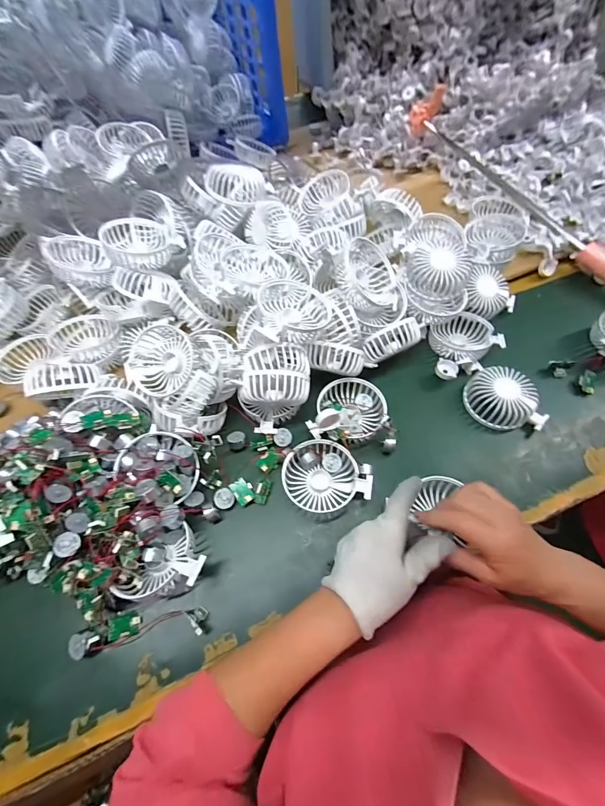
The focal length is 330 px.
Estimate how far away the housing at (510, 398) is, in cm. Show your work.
Endpoints: (461, 398), (539, 398)
True span ≈ 10.3 cm
Span in pixels = 539 - 461 = 78 px
Depth = focal length * true span / span in pixels = 330 * 10.3 / 78 = 43.6 cm
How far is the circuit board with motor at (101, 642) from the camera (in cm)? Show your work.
Endpoints: (67, 643), (209, 613)
True span ≈ 14.7 cm
Span in pixels = sqrt((209 - 67)^2 + (643 - 613)^2) = 145 px
Depth = focal length * true span / span in pixels = 330 * 14.7 / 145 = 33.5 cm
